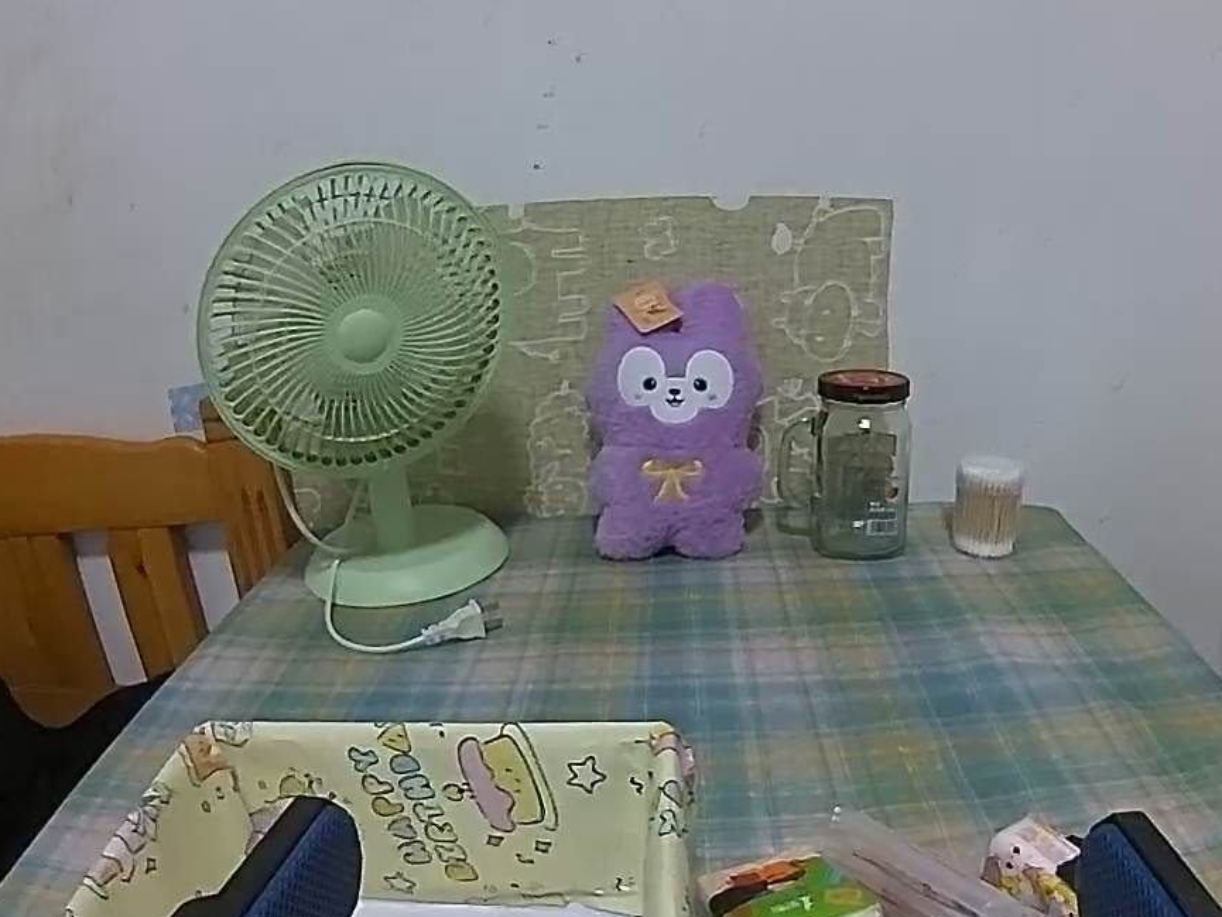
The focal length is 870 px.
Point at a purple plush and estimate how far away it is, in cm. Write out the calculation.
Pixel: (674, 447)
Edges: (673, 290), (673, 553)
Apparent size = 553 − 290 = 263 px
True size ≈ 21.3 cm
Distance from the camera = focal length × true size ÷ apparent size = 870 × 21.3 ÷ 263 = 70.5 cm
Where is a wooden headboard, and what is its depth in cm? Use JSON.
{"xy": [0, 546], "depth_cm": 72.9}
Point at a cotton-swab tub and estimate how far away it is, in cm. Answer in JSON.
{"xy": [989, 506], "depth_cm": 66.3}
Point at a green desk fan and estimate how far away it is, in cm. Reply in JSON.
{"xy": [353, 362], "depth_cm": 50.7}
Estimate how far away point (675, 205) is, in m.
0.682
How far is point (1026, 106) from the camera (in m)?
0.652
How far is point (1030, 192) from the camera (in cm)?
68.2
